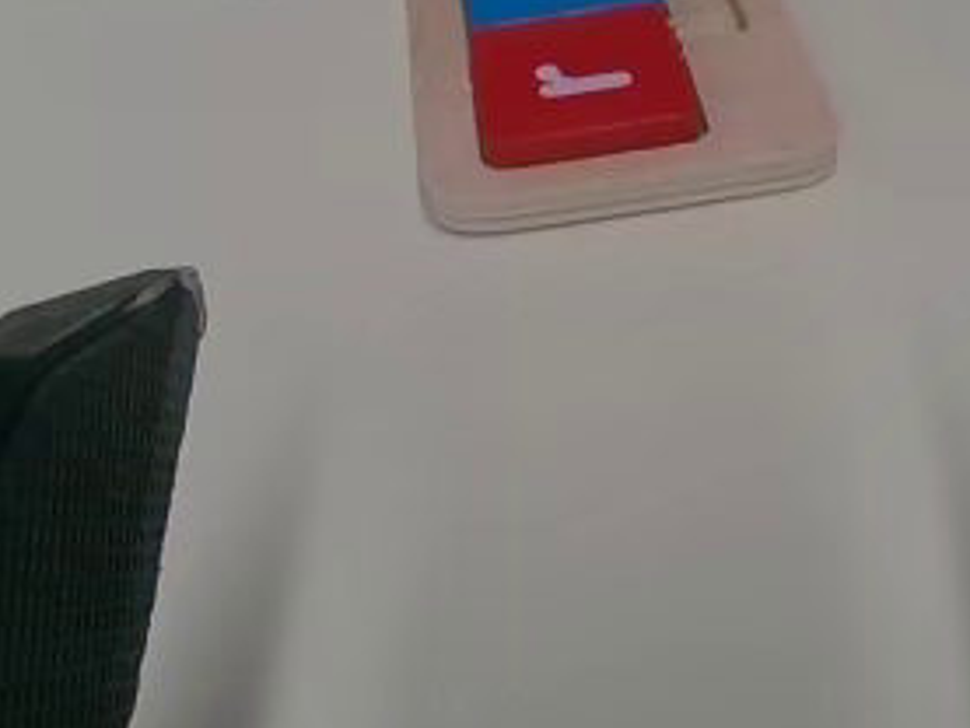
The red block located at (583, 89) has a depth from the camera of 21.5 cm.
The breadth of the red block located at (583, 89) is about 3.3 cm.
